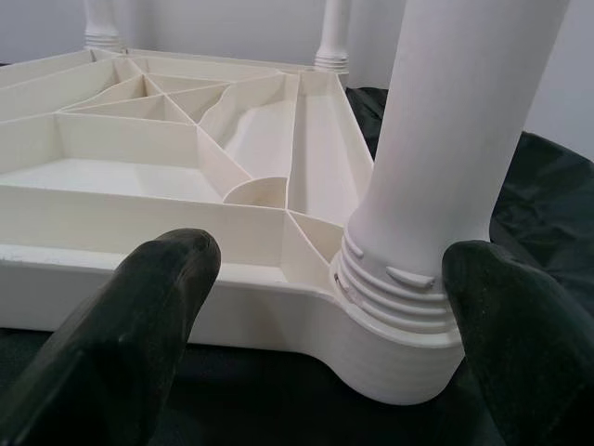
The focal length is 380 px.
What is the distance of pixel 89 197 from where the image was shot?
155mm

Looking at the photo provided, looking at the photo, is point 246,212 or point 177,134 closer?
point 246,212

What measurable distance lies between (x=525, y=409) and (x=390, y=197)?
0.181 ft

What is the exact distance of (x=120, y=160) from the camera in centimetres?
26.3

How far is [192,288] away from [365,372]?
0.067m

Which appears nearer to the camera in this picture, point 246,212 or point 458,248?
point 458,248

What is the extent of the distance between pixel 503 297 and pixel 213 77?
45.4cm

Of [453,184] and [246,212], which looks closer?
[453,184]

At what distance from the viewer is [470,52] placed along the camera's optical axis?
80 mm

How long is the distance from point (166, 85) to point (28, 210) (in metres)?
0.248

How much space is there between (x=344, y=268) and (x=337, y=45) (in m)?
0.442

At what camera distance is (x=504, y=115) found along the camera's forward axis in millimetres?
87

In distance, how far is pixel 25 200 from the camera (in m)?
0.157

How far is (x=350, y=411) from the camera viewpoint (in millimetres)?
129

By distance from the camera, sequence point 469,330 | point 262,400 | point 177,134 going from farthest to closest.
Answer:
1. point 177,134
2. point 262,400
3. point 469,330

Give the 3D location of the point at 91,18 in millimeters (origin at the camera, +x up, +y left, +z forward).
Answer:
(242, 250, 452)

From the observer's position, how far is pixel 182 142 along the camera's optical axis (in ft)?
0.844

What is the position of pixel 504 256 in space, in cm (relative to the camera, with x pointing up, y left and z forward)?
(-0.8, -4.3, 7.9)

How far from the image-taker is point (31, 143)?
0.796 feet

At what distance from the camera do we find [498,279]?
0.244 feet

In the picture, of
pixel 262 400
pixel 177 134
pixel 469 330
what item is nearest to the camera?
pixel 469 330

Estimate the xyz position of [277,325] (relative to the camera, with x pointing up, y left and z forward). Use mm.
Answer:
(-37, 7, 130)

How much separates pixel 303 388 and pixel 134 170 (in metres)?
0.191
